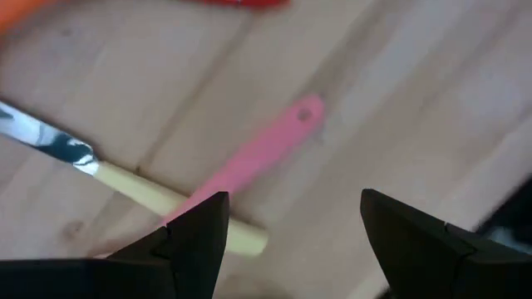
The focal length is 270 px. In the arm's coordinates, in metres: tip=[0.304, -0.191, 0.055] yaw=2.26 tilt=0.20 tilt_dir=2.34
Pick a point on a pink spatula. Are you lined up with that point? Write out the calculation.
Pink spatula: at (258, 156)
Going straight down, the gripper lands at: (266, 153)
Offset right in the picture ≈ -0.005 m
Offset up in the picture ≈ -0.001 m
Picture right, in the arm's axes = (cos(yaw), sin(yaw)) = (cos(2.26), sin(2.26)) = (-0.636, 0.772)
Picture up, in the arm's axes = (-sin(yaw), cos(yaw)) = (-0.772, -0.636)
Move = offset right * picture right + offset up * picture up = -0.005 * (-0.636, 0.772) + (-0.001) * (-0.772, -0.636) = (0.004, -0.003) m
Goal = tip + move = (0.304, -0.191) + (0.004, -0.003) = (0.308, -0.194) m
Length of the move = sqrt(0.004^2 + (-0.003)^2) = 0.005 m
Lined up (within 0.02 m)? 0.005 < 0.02, so yes
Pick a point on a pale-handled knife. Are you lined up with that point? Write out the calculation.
Pale-handled knife: at (125, 184)
Going straight down, the gripper lands at: (266, 153)
Offset right in the picture ≈ -0.084 m
Offset up in the picture ≈ -0.015 m
Picture right, in the arm's axes = (cos(yaw), sin(yaw)) = (cos(2.26), sin(2.26)) = (-0.636, 0.772)
Picture up, in the arm's axes = (-sin(yaw), cos(yaw)) = (-0.772, -0.636)
Move = offset right * picture right + offset up * picture up = -0.084 * (-0.636, 0.772) + (-0.015) * (-0.772, -0.636) = (0.065, -0.055) m
Goal = tip + move = (0.304, -0.191) + (0.065, -0.055) = (0.369, -0.246) m
Length of the move = sqrt(0.065^2 + (-0.055)^2) = 0.085 m
Lined up (within 0.02 m)? 0.085 >= 0.02, so no
